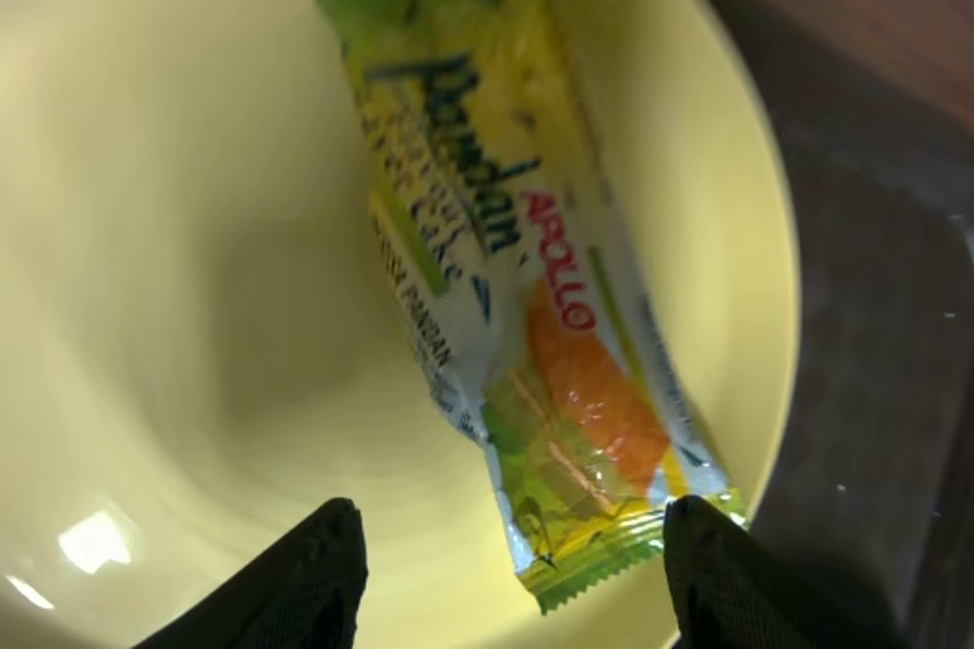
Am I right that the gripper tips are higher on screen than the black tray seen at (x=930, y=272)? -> no
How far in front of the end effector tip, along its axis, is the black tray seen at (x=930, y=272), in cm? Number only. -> 10.3
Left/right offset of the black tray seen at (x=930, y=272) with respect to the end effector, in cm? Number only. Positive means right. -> 13.2
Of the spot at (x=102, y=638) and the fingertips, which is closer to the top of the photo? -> the fingertips
